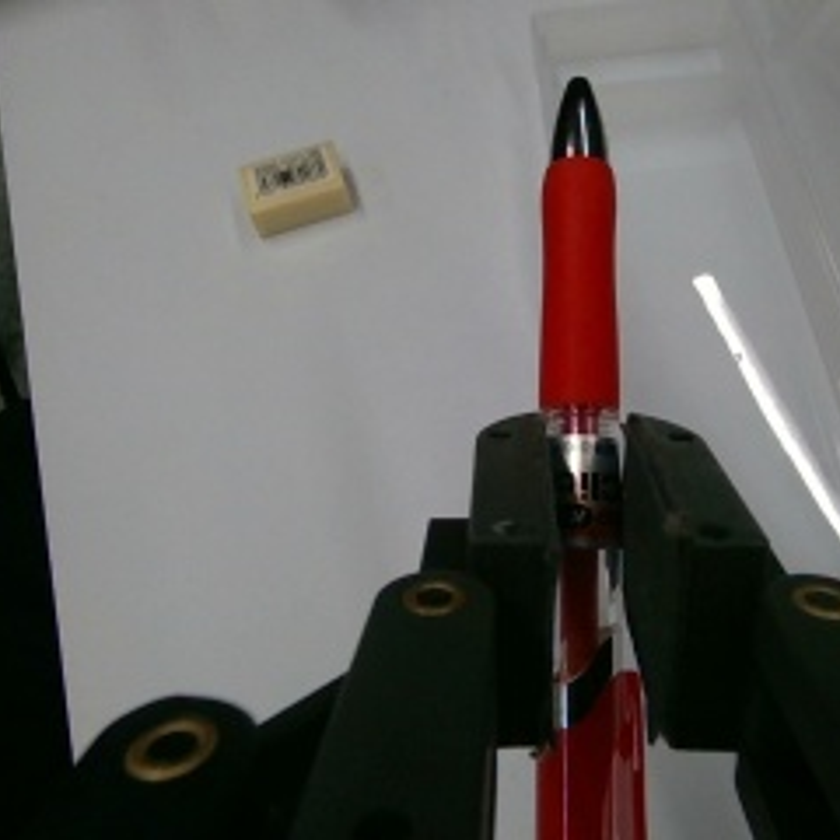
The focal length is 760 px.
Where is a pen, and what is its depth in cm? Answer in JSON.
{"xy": [593, 806], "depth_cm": 8.5}
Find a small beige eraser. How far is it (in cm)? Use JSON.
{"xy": [299, 194], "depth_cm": 24.3}
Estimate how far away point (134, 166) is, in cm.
27.3
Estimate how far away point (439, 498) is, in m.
0.202
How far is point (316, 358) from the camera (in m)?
0.226
